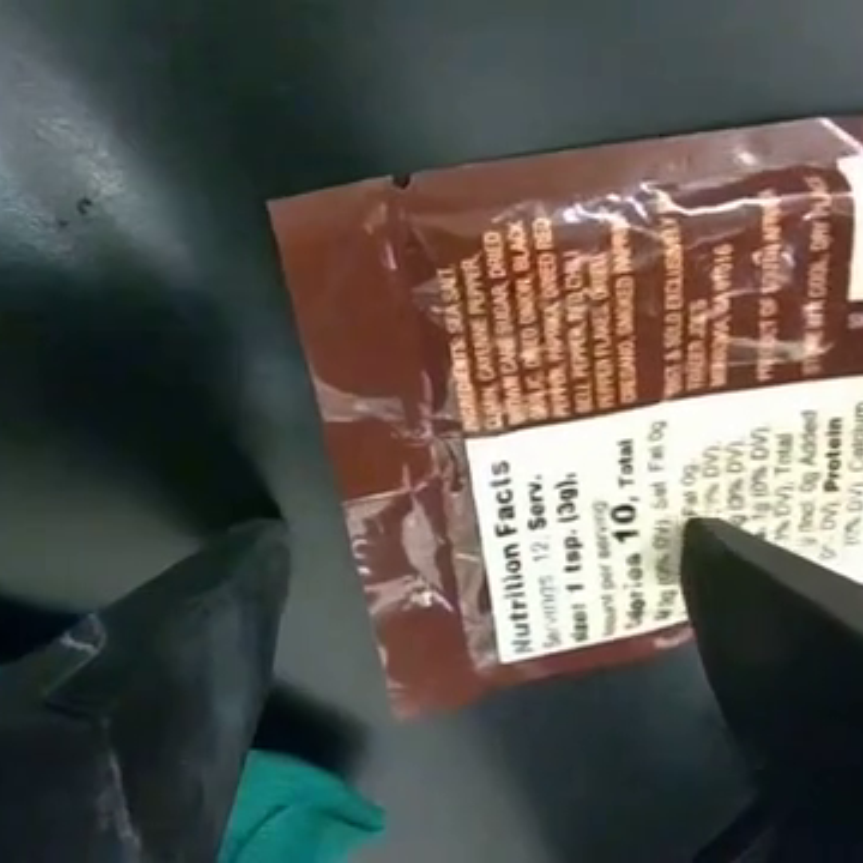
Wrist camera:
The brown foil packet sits 52 millimeters from the gripper's fingertips.
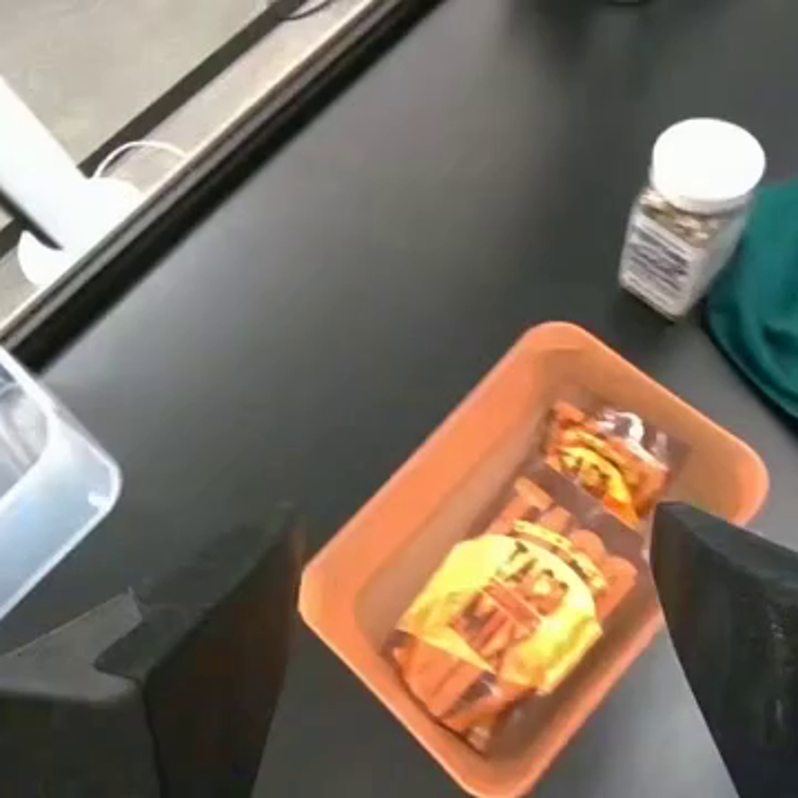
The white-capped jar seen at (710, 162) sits 279 millimeters from the gripper's fingertips.
